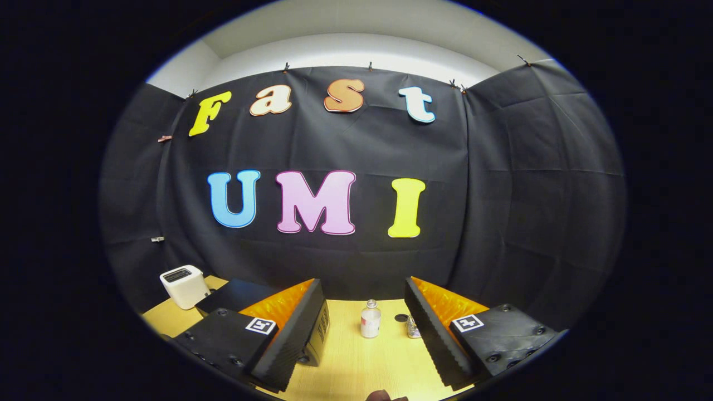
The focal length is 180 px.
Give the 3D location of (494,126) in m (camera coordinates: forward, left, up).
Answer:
(0.663, -0.692, 0.483)

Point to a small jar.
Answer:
[413, 327]

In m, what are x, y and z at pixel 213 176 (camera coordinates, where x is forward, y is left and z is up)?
(0.708, 0.773, 0.186)

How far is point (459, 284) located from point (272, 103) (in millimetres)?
1522

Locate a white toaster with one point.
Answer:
(184,285)

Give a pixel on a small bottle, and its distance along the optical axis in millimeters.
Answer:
(370, 322), 433 millimeters

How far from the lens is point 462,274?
2.786ft

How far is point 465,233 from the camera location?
85.6 centimetres

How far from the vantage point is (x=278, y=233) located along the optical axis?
2.592 ft

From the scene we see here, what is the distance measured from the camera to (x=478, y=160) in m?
0.79

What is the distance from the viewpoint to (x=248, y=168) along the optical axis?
73.9 centimetres

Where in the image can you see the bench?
(356,365)

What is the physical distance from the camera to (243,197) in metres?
0.75

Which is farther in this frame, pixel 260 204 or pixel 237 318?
pixel 260 204

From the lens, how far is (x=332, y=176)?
0.80 metres

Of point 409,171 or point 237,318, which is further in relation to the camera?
point 409,171

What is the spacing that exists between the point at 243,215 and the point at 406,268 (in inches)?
34.84

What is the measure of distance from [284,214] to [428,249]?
2.447ft

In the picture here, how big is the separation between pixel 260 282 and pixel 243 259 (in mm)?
164

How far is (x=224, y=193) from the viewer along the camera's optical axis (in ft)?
2.40

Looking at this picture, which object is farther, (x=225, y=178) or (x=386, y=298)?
(x=386, y=298)
